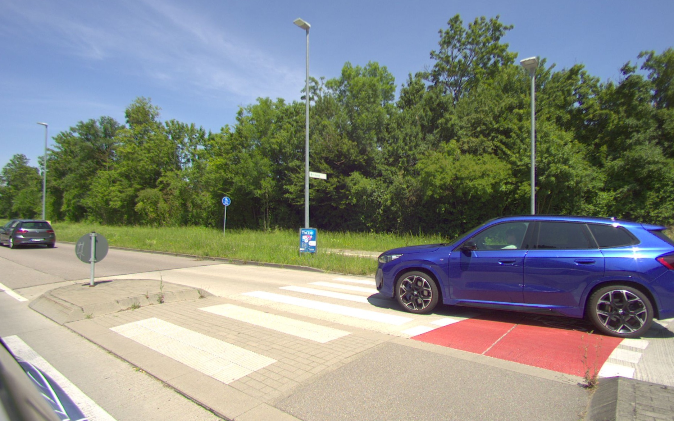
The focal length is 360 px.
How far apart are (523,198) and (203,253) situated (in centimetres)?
1561

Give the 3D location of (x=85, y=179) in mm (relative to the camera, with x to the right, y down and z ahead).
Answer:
(-39728, -4687, 56562)

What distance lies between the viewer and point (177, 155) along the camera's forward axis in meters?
46.5

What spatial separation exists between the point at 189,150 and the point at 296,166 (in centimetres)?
2310

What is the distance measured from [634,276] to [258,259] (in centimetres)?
1105

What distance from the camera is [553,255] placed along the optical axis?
199 inches

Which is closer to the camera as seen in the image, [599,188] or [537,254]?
[537,254]

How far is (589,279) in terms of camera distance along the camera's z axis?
4771 mm

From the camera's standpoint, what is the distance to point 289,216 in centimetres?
2827

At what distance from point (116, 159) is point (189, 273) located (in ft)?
170

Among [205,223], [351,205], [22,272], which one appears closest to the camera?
[22,272]

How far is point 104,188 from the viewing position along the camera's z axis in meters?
46.6

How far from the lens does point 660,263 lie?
4.50 m

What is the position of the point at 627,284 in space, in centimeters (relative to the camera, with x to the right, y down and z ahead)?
(378, 93, 468)

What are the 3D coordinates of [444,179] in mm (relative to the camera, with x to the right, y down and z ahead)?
(5359, -1499, 17924)

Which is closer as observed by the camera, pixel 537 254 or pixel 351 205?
pixel 537 254

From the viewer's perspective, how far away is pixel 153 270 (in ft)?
36.7

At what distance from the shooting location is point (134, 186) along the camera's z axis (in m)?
41.4

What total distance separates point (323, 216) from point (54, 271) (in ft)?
53.8

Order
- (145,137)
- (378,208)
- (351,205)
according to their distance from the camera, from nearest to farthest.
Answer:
1. (378,208)
2. (351,205)
3. (145,137)

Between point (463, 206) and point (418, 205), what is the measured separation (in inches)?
101

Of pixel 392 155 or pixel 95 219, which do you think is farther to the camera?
pixel 95 219

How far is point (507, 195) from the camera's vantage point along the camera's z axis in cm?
1838
